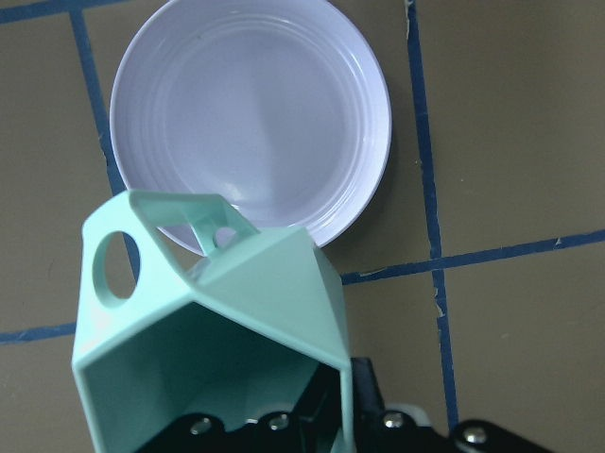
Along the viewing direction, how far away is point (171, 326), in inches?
6.9 in or so.
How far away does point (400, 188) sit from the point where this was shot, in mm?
I'd say 351 mm.
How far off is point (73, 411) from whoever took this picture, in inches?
Roughly 15.1 in from the viewpoint.
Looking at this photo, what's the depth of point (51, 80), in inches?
Depth: 12.9 in.
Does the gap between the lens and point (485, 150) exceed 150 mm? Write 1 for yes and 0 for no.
1
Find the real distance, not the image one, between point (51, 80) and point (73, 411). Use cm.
Roughly 27.7 cm in a straight line.
